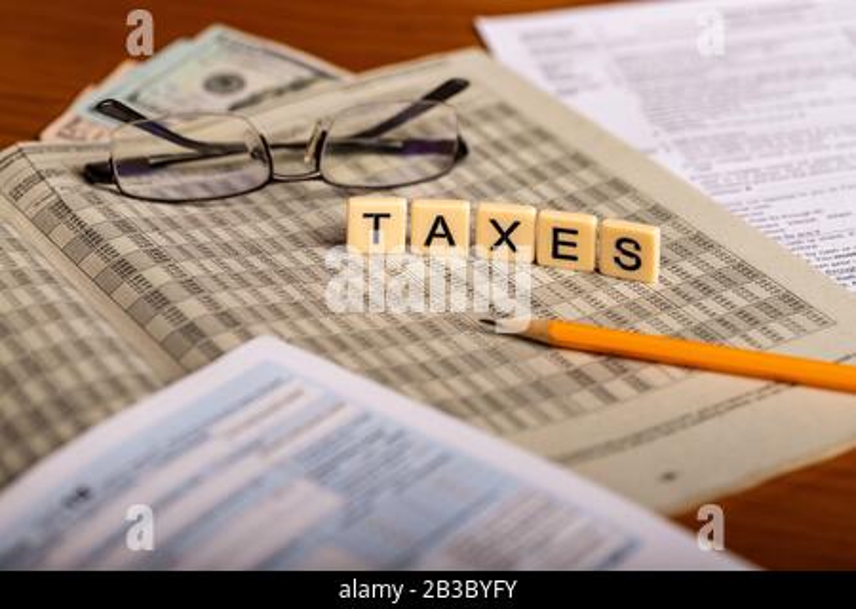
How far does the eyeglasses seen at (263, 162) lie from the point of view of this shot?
roughly 77.4 centimeters
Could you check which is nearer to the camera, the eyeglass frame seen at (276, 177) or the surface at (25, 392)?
the surface at (25, 392)
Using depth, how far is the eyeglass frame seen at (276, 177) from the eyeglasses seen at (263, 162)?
roughly 0.9 centimeters
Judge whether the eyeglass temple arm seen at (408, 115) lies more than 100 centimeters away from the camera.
nope
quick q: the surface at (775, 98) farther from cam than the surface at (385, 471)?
yep
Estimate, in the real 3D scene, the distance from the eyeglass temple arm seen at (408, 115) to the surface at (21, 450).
roughly 22.6 centimeters
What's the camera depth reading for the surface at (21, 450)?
roughly 63.8 centimeters
